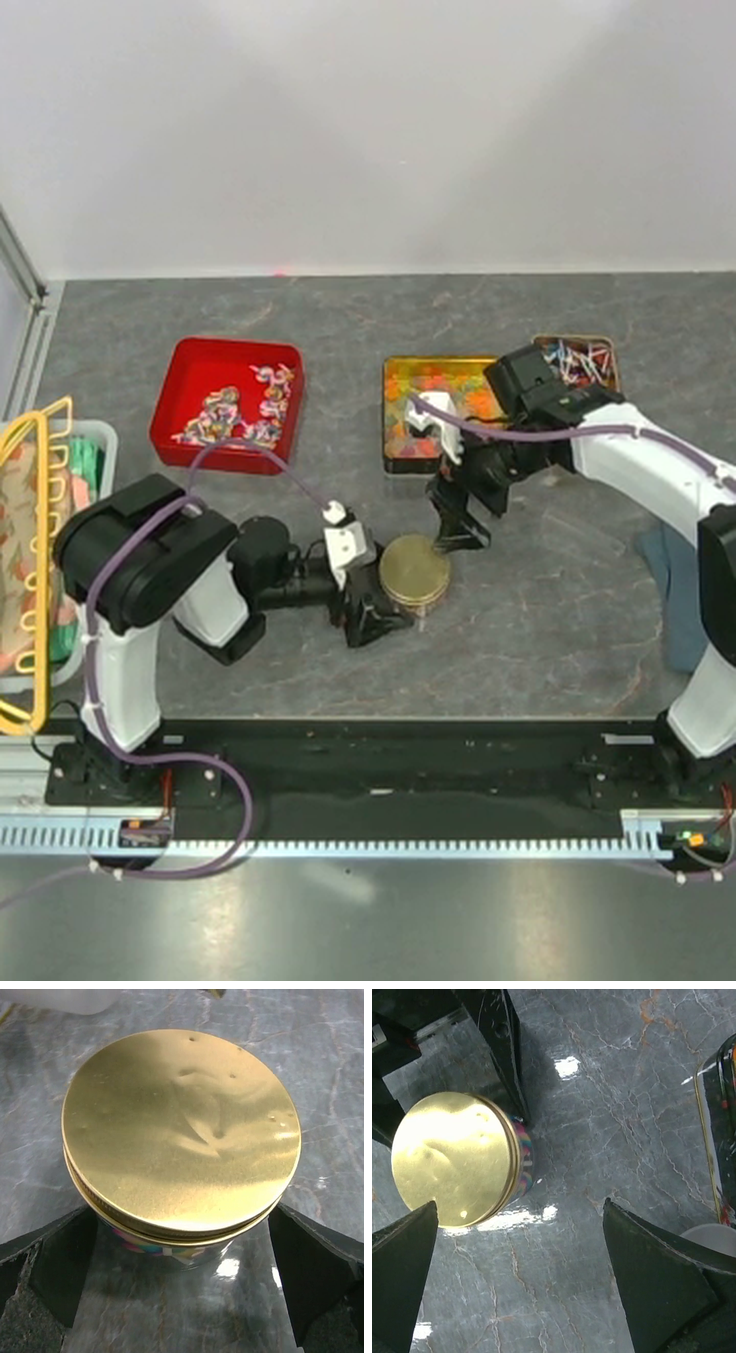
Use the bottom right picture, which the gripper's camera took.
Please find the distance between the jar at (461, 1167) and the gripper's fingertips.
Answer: Something like 4.8 cm.
